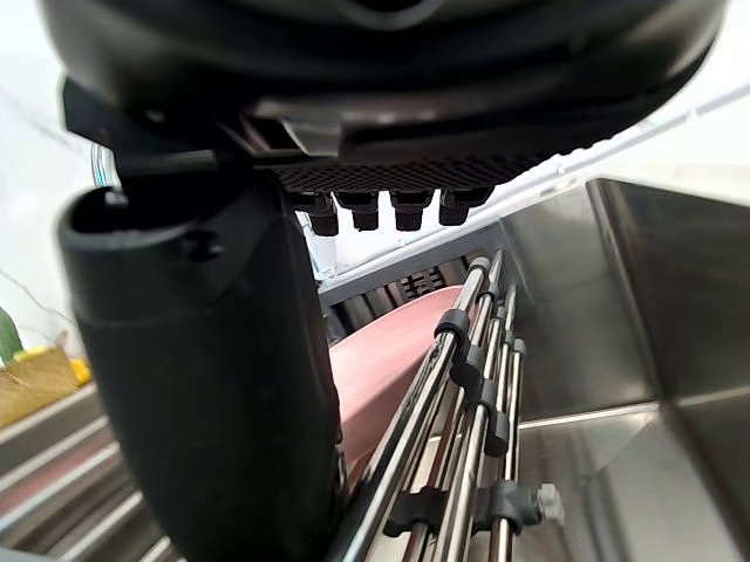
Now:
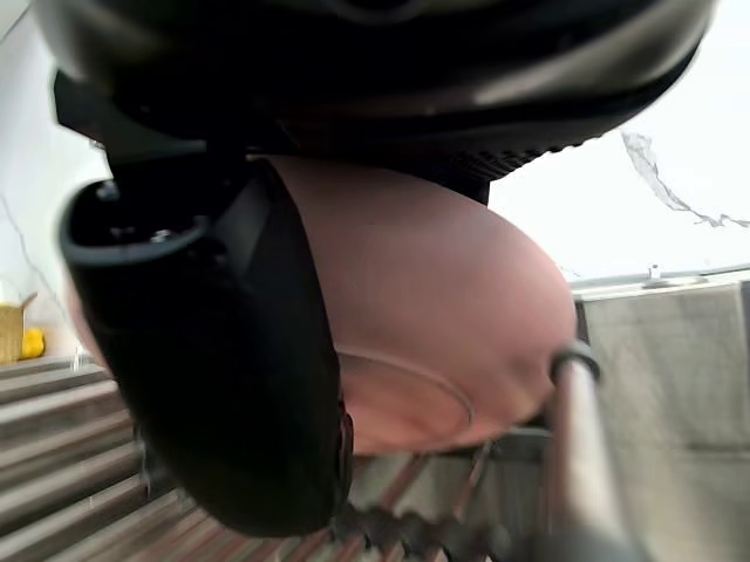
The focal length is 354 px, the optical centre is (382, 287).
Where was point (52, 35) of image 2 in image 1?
on the gripper
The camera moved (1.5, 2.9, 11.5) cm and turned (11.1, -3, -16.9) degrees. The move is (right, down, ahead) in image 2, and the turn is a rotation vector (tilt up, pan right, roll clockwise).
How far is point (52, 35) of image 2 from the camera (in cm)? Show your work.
Same point in image 1: it moves with the camera, so can't triangulate
Estimated depth ≈ 4.2 cm
